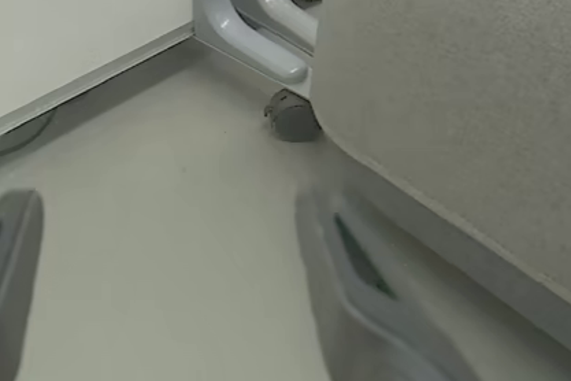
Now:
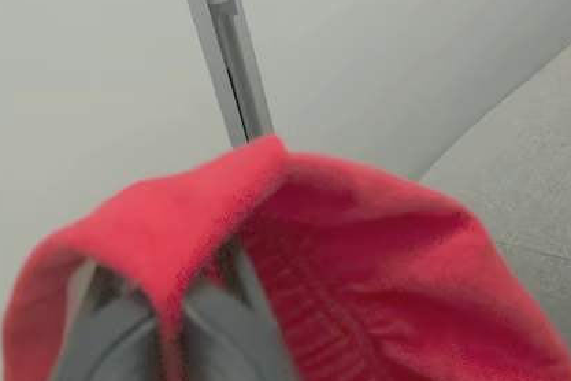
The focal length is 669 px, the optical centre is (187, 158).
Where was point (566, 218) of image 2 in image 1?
out of view
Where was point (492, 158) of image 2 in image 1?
out of view
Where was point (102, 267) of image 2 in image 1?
moved
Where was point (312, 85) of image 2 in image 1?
out of view
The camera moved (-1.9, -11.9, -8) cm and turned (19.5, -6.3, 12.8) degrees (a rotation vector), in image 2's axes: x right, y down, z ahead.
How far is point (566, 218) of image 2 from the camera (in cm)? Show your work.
In image 1: out of view, so can't triangulate
Estimated depth: about 46.1 cm
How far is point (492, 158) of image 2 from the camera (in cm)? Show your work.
In image 1: out of view, so can't triangulate
Estimated depth: about 55.6 cm
